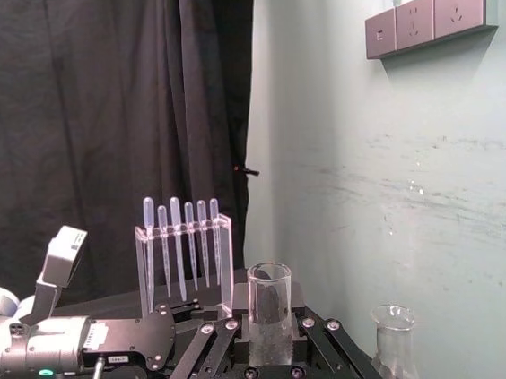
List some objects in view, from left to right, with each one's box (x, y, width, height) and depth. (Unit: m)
clear acrylic pipette rack: [135, 197, 98, 121], 0.656 m
clear plastic pipette: [144, 197, 10, 116], 0.563 m
clear plastic pipette: [158, 205, 13, 92], 0.586 m
clear plastic pipette: [170, 197, 17, 104], 0.593 m
clear plastic pipette: [184, 202, 14, 89], 0.606 m
clear plastic pipette: [197, 200, 13, 88], 0.621 m
clear plastic pipette: [210, 199, 11, 86], 0.632 m
pink wall socket: [365, 8, 32, 51], 0.743 m

